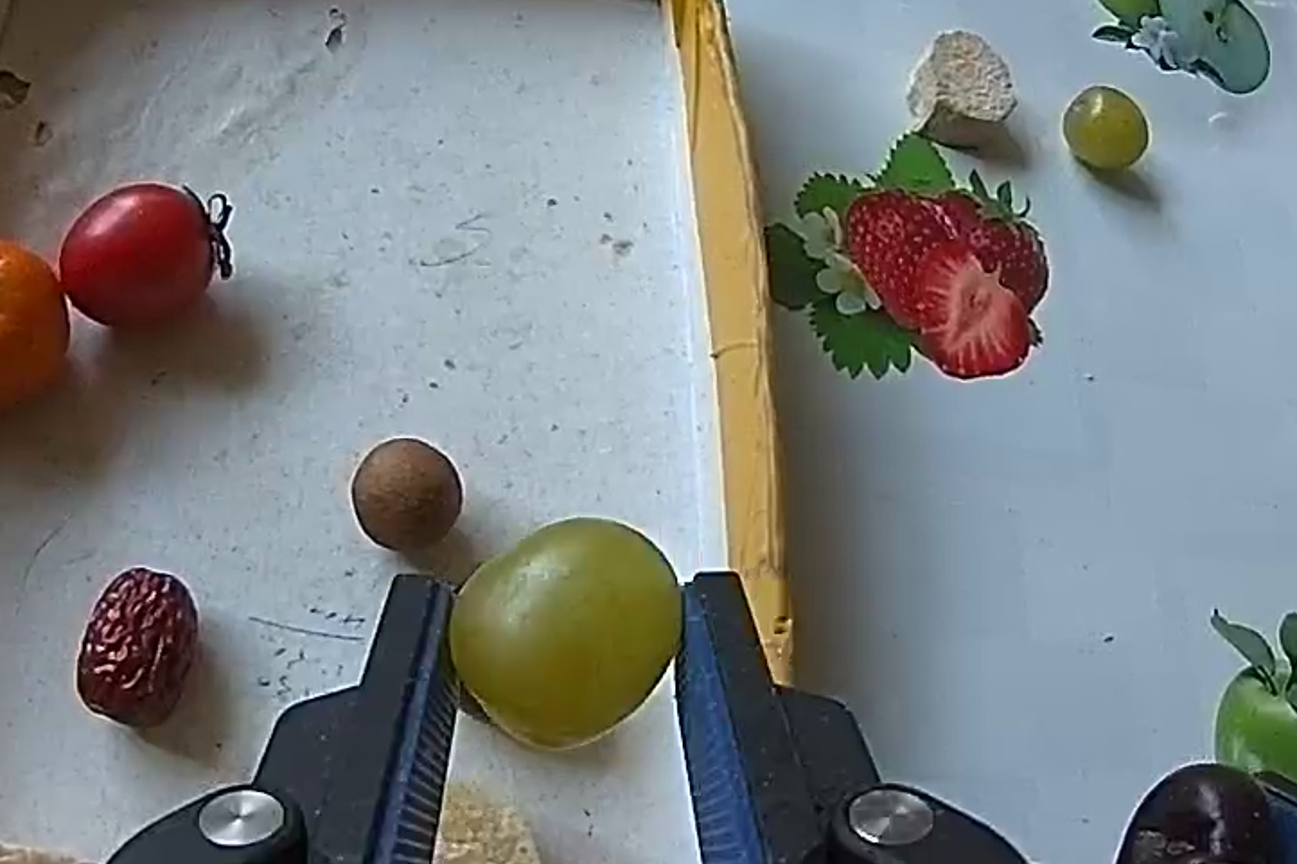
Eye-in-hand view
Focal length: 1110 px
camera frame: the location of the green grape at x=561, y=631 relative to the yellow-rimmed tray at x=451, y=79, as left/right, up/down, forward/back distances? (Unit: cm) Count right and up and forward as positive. 2.8, -9.3, -16.3
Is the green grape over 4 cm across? No
